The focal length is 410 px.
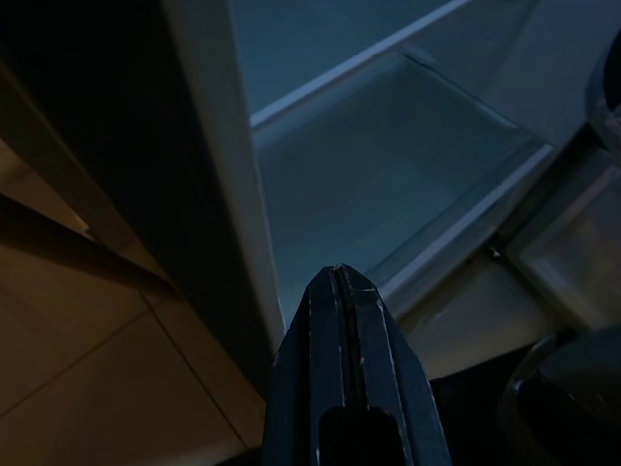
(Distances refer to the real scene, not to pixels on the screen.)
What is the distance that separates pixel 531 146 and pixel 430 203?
179 millimetres

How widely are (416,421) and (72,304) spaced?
3.042 ft

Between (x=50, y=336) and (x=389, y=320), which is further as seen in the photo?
(x=50, y=336)

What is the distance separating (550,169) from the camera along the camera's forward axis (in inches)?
23.78

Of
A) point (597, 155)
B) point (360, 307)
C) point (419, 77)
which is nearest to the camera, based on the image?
point (360, 307)

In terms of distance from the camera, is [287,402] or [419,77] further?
[419,77]

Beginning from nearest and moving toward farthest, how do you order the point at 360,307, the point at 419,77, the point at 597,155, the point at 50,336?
the point at 360,307 → the point at 597,155 → the point at 419,77 → the point at 50,336

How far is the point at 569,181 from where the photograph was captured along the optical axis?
58.1 cm

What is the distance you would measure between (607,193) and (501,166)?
0.448 feet

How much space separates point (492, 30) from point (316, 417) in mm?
598

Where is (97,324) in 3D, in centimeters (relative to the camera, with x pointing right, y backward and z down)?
(-42.5, -81.8, 18.3)

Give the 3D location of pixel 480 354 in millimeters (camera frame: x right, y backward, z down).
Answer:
(312, -751, 222)

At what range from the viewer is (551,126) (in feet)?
1.820

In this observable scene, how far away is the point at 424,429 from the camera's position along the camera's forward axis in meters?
0.064

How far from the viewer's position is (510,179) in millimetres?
549

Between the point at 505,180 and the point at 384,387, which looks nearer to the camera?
the point at 384,387

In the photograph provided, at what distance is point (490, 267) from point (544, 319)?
0.132 m

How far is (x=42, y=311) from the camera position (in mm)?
829

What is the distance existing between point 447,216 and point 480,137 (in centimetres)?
15.3

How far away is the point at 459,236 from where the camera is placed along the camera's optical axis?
51.8 centimetres

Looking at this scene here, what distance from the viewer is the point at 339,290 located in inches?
3.56

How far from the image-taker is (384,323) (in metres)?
0.079

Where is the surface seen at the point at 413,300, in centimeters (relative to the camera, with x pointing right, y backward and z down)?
(18.1, -72.1, 11.8)
